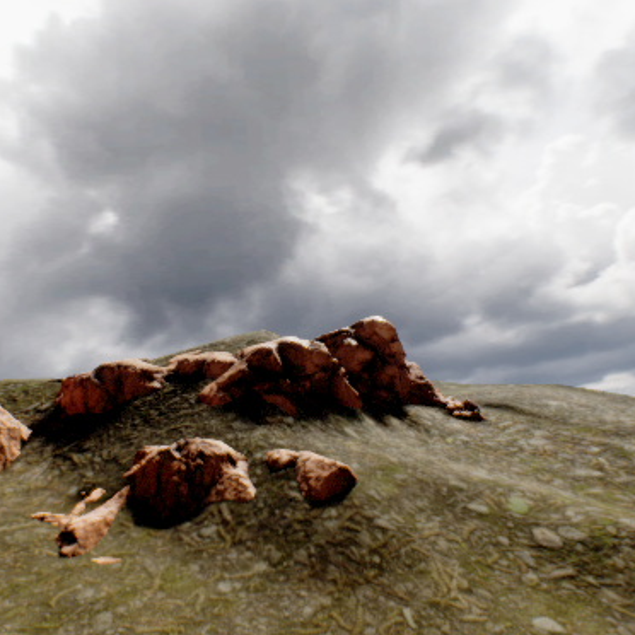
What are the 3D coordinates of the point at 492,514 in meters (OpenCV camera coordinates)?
(8.66, 9.86, 29.24)

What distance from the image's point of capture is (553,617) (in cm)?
2298

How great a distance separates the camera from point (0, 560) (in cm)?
2392

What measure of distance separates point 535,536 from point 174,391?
24.4 metres

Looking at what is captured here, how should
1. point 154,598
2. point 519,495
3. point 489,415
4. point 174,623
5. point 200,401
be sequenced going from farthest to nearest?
point 489,415
point 200,401
point 519,495
point 154,598
point 174,623

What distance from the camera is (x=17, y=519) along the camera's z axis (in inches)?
1095

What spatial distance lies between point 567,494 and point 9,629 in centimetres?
2911

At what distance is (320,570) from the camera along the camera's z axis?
2432cm

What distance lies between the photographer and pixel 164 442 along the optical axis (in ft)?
113

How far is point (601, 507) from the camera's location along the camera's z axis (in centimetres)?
3175

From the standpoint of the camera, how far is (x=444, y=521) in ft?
91.5

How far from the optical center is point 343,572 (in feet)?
79.7

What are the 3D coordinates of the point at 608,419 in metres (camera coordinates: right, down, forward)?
(32.61, 11.31, 65.69)

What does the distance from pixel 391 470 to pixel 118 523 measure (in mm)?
14732

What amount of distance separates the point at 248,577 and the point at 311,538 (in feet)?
11.1

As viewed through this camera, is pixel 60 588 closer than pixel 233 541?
Yes

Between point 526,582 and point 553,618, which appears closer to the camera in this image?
point 553,618

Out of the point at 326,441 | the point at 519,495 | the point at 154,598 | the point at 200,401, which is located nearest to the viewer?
the point at 154,598

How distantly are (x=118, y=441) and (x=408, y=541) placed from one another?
19900mm

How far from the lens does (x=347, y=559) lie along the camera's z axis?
24.9m

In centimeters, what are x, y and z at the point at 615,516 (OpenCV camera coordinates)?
(1485, 993, 2972)

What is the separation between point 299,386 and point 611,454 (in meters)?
23.0

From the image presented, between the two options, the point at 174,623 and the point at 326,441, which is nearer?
the point at 174,623
